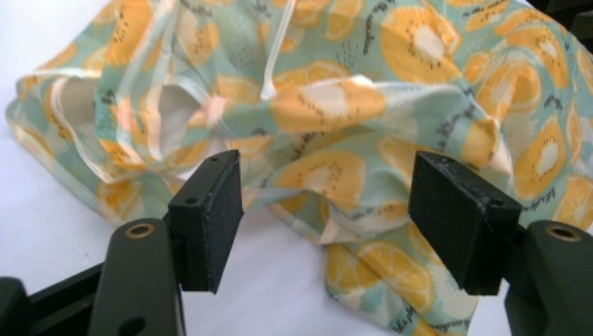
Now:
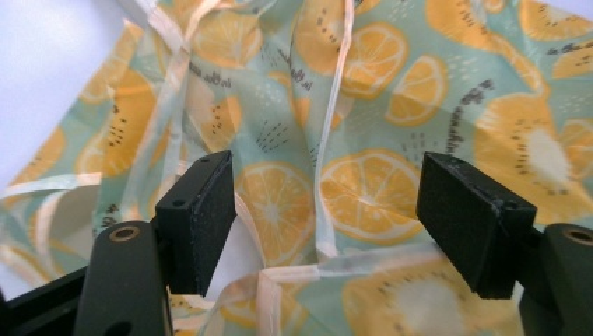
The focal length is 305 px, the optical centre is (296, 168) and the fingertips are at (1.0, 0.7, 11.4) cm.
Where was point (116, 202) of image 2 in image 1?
[114, 89]
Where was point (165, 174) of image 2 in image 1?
[154, 80]
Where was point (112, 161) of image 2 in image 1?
[114, 54]
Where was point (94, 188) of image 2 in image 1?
[98, 81]
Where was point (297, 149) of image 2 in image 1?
[260, 68]
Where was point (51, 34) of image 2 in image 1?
out of view
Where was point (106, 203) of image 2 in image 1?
[106, 88]
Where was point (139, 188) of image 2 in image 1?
[132, 84]
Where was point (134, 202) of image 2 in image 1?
[128, 95]
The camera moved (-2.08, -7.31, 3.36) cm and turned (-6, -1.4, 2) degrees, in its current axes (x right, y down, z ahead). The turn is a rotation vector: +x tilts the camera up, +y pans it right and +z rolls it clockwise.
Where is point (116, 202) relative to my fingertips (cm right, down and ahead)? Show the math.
Same point in image 1: (114, 89)
Lens distortion: small
Without the rotation = (114, 89) rotated by (6, 1.4, -2) degrees = (115, 62)
Parallax in y = 62 - 202 = -140 px
Pixels from centre = 62 - 168 = -106 px
Depth = (focal length * move down - pixels from centre * move ahead) / parallax = (305 * (-7.31) - (-106) * 3.36) / (-140) = (-2229.55 - (-356.16)) / (-140) = -1873.39 / (-140) = 13.4 cm
Right of the camera = (x - centre x) * depth / focal length = (116 - 296) * 13.4 / 305 = -7.9 cm
Down from the camera = (y - centre y) * depth / focal length = (202 - 168) * 13.4 / 305 = 1.5 cm
From the fingertips = (right, down, depth) - fingertips = (-7.9, 1.5, 13.4) - (1.0, 0.7, 11.4) = (-8.9, 0.8, 2.0) cm
Would closing now pinch that exact spot? no
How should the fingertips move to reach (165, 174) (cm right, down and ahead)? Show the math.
Same point in image 1: (154, 80)
Lens distortion: small
Without the rotation = (154, 80) rotated by (6, 1.4, -2) degrees = (154, 51)
Parallax in y = 51 - 174 = -123 px
Pixels from centre = 51 - 168 = -117 px
Depth = (focal length * move down - pixels from centre * move ahead) / parallax = (305 * (-7.31) - (-117) * 3.36) / (-123) = (-2229.55 - (-393.12)) / (-123) = -1836.43 / (-123) = 14.9 cm
Right of the camera = (x - centre x) * depth / focal length = (165 - 296) * 14.9 / 305 = -6.4 cm
Down from the camera = (y - centre y) * depth / focal length = (174 - 168) * 14.9 / 305 = 0.3 cm
From the fingertips = (right, down, depth) - fingertips = (-6.4, 0.3, 14.9) - (1.0, 0.7, 11.4) = (-7.4, -0.4, 3.5) cm
Would closing now pinch that exact spot? no
